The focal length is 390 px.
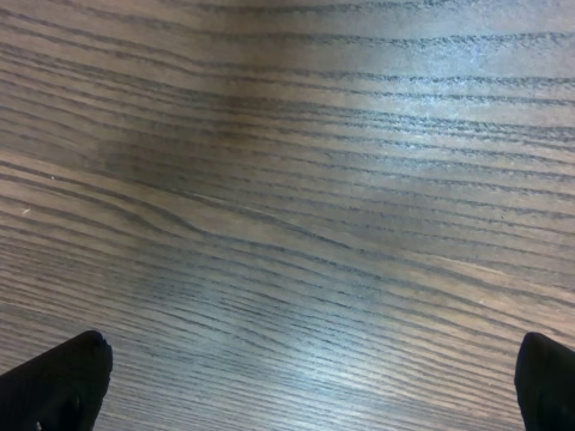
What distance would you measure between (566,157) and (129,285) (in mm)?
184

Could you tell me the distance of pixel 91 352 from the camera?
85 millimetres

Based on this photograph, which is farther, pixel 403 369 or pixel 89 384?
pixel 403 369

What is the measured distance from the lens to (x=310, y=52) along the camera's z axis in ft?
0.451

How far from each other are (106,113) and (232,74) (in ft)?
0.167

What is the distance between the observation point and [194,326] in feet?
0.577

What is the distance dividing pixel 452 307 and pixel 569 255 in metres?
0.051

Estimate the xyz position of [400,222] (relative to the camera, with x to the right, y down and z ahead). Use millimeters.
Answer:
(45, 3, 153)

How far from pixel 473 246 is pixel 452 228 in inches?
0.48

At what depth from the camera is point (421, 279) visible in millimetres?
160

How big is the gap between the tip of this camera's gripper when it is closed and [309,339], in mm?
81

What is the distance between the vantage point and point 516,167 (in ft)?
0.469

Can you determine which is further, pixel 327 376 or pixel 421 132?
pixel 327 376

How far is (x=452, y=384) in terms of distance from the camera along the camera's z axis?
0.174 m

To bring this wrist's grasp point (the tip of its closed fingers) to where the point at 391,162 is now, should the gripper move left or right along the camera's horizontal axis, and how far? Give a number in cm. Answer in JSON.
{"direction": "right", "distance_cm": 3.5}

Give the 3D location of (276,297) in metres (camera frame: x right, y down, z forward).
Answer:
(-0.005, 0.035, 0.168)

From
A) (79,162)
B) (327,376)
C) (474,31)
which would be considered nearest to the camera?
(474,31)

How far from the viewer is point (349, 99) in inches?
5.56

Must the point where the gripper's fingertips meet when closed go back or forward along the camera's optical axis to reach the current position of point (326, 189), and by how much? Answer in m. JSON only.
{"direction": "forward", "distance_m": 0.057}

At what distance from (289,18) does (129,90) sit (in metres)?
0.064

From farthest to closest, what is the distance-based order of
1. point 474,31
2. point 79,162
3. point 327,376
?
1. point 327,376
2. point 79,162
3. point 474,31

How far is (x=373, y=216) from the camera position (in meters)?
0.153

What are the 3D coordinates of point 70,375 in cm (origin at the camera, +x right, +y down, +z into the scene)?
(-4.2, 3.1, 7.8)

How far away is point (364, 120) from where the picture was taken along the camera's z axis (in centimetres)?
14.3

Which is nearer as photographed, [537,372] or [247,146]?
[537,372]

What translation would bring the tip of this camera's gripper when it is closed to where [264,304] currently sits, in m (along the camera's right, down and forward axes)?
(-0.014, 0.005, 0.074)
